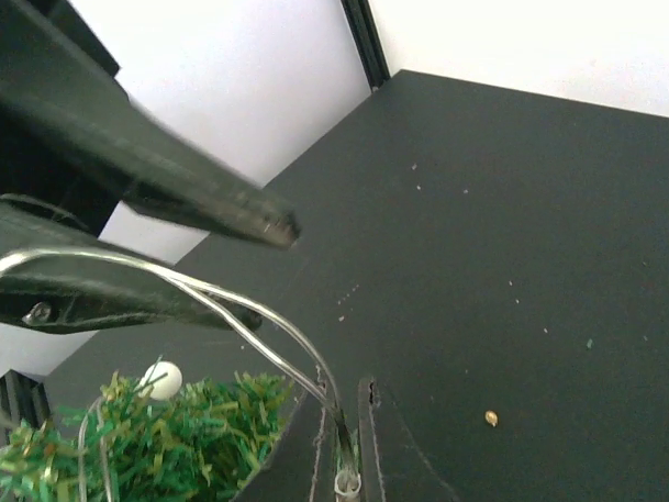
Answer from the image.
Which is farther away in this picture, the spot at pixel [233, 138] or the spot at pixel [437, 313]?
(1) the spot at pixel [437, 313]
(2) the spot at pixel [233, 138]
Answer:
2
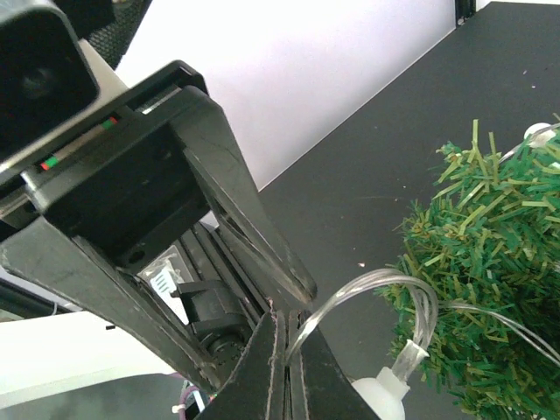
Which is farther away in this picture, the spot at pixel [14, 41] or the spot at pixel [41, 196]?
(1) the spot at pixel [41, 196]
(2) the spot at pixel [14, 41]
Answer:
1
